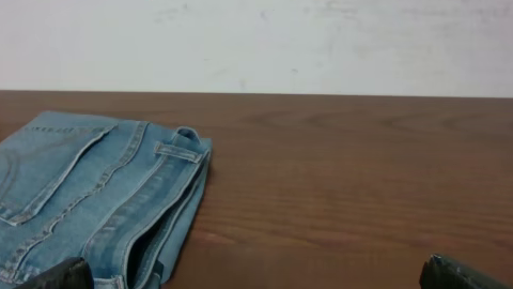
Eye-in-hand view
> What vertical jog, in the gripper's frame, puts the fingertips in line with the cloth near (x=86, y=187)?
down: 92 millimetres
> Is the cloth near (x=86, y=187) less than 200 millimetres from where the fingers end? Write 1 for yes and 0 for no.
0
